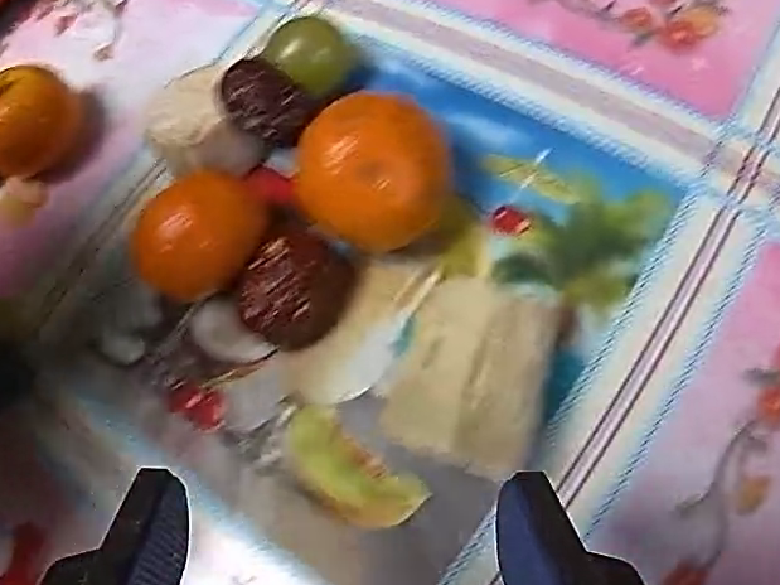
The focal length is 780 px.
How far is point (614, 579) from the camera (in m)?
0.089
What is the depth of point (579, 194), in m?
0.187
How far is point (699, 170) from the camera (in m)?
0.179
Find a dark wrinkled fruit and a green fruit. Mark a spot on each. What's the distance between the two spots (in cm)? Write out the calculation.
Dark wrinkled fruit: pixel (257, 95), depth ≈ 18.5 cm
Green fruit: pixel (306, 49), depth ≈ 20.5 cm
Offset in the image plane ≈ 2.1 cm
Depth offset = 20.5 - 18.5 = 2.0 cm
Straight-line distance = √(offset in the image plane² + depth offset²) = √(2.1² + 2.0²) = 2.9 cm
